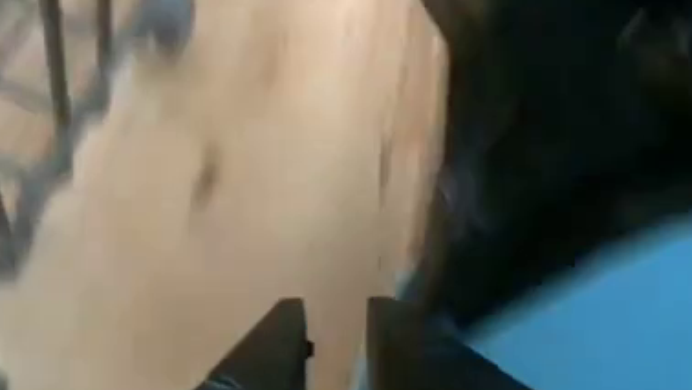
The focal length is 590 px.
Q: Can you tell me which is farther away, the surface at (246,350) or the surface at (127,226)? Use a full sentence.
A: Between the surface at (246,350) and the surface at (127,226), the object deeper in the scene is the surface at (127,226).
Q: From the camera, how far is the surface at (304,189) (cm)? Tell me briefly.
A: The depth of the surface at (304,189) is 23.9 centimetres.
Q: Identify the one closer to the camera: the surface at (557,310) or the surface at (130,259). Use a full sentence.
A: Looking at the surface at (557,310) and the surface at (130,259), what sits nearer the lens is the surface at (130,259).
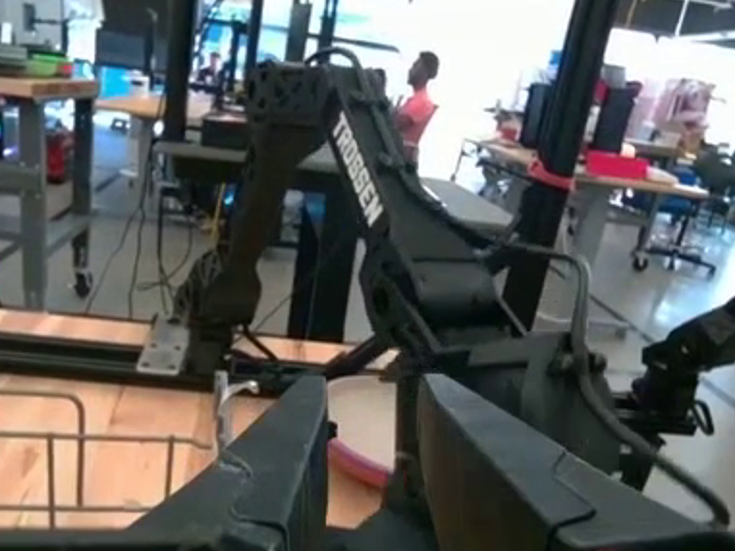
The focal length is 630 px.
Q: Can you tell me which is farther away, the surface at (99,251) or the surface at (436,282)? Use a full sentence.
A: Between the surface at (99,251) and the surface at (436,282), the object deeper in the scene is the surface at (99,251).
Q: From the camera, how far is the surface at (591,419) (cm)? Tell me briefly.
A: The depth of the surface at (591,419) is 31.5 centimetres.
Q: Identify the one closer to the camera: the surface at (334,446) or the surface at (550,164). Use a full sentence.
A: Looking at the surface at (334,446) and the surface at (550,164), what sits nearer the lens is the surface at (334,446).
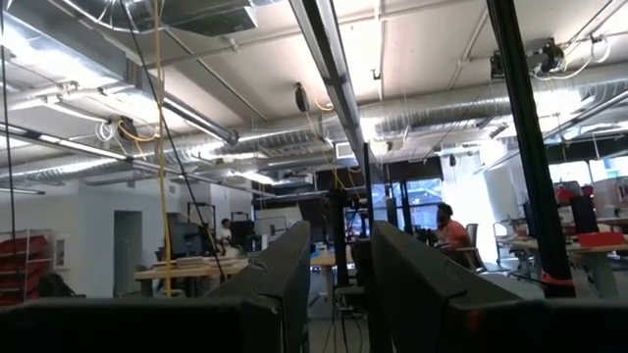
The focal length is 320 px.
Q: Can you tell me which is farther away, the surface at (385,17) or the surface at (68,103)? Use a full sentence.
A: Between the surface at (385,17) and the surface at (68,103), the object deeper in the scene is the surface at (68,103).
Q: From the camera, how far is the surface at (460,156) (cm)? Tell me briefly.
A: The depth of the surface at (460,156) is 516.0 centimetres.
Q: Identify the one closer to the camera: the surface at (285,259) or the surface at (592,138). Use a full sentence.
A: Looking at the surface at (285,259) and the surface at (592,138), what sits nearer the lens is the surface at (285,259).
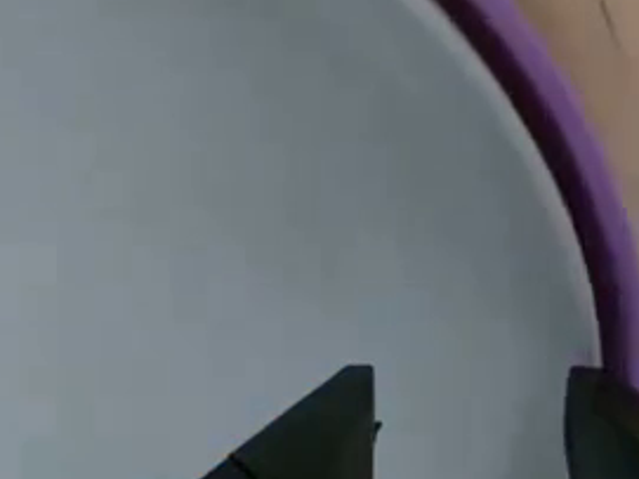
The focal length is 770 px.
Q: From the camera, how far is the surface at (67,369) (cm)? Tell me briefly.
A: The depth of the surface at (67,369) is 17.4 centimetres.
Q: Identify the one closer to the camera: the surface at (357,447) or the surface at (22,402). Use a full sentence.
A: Looking at the surface at (357,447) and the surface at (22,402), what sits nearer the lens is the surface at (357,447).
